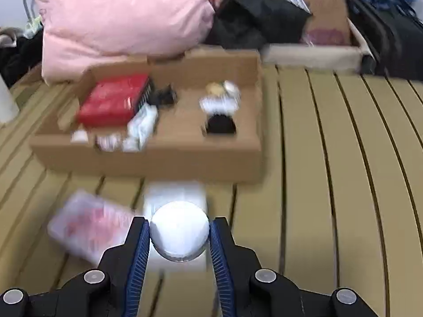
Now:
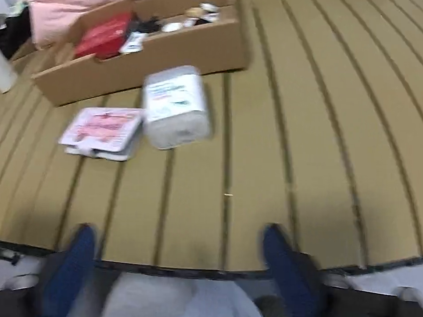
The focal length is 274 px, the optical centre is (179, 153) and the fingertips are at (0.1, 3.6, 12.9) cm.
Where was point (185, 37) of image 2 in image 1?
[195, 153]
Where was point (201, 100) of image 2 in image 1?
[200, 234]
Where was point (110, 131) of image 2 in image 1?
[100, 235]
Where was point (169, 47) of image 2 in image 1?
[179, 153]
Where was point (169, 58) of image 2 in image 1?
[175, 165]
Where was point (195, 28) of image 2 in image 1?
[208, 145]
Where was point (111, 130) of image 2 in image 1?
[101, 235]
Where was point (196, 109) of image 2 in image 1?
[193, 246]
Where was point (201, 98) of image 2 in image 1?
[201, 231]
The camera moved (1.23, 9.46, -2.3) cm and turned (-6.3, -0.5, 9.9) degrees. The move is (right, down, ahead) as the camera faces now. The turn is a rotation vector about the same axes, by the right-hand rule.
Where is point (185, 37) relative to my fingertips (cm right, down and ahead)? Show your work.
Same point in image 1: (195, 153)
Lens distortion: too large to triangulate
Depth by eye: about 29.5 cm
Right of the camera: about 0.6 cm
Down from the camera: about -13.3 cm
From the fingertips = (right, down, depth) - fingertips = (0.6, -13.3, 29.5) - (0.1, 3.6, 12.9) = (0.5, -16.9, 16.6) cm
Between the fingers? no
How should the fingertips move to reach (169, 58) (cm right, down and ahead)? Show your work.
Same point in image 1: (175, 165)
Lens distortion: small
Corrected for the turn = (175, 165) rotated by (6.3, 0.5, -9.9) degrees = (177, 135)
Disparity in y = 135 - 58 = 77 px
Pixels from centre = 135 - 153 = -18 px
Depth = (focal length * move down - pixels from centre * move ahead) / disparity = (274 * 9.46 - (-18) * (-2.3)) / 77 = (2592.04 - 41.4) / 77 = 2550.64 / 77 = 33.1 cm
Right of the camera: about -1.3 cm
Down from the camera: about -12.0 cm
From the fingertips = (right, down, depth) - fingertips = (-1.3, -12.0, 33.1) - (0.1, 3.6, 12.9) = (-1.4, -15.6, 20.2) cm
Between the fingers? no
